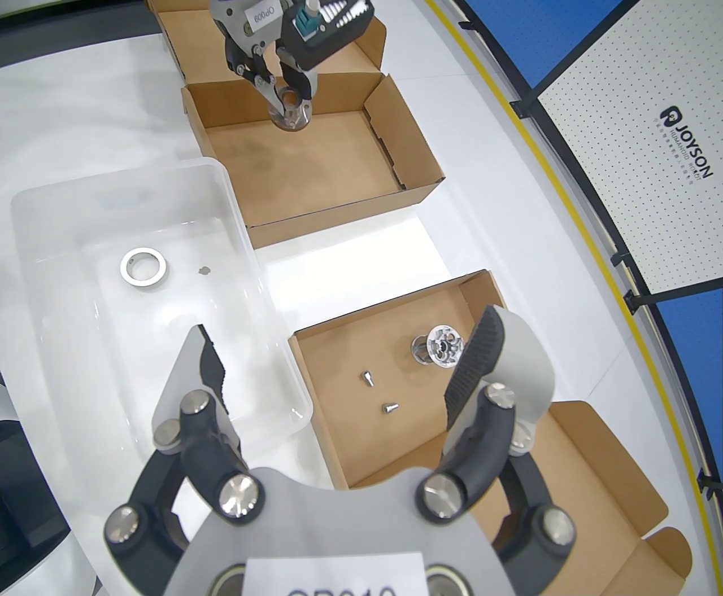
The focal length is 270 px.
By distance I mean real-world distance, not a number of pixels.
Input: what is distance between the spot at pixel (65, 90) and the spot at pixel (410, 154)
Output: 51.4 centimetres
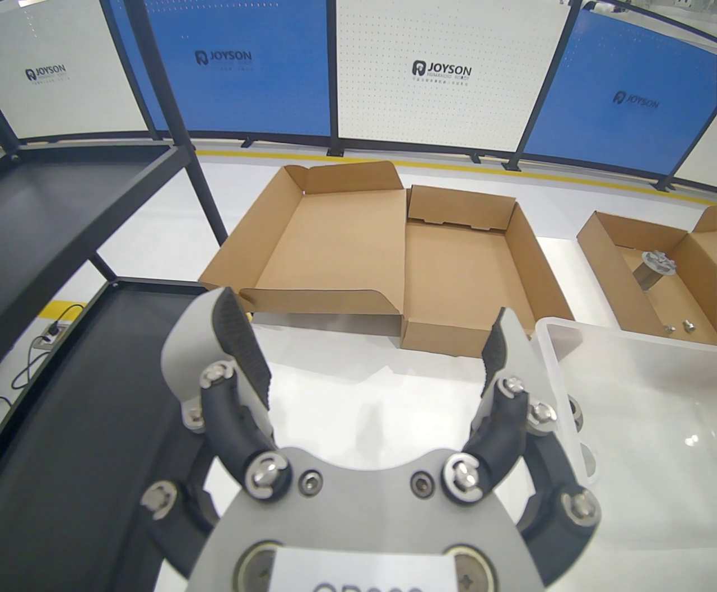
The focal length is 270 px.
Input: what is distance between the spot at pixel (289, 25) and the spot at pixel (323, 307)
Output: 201.8 centimetres
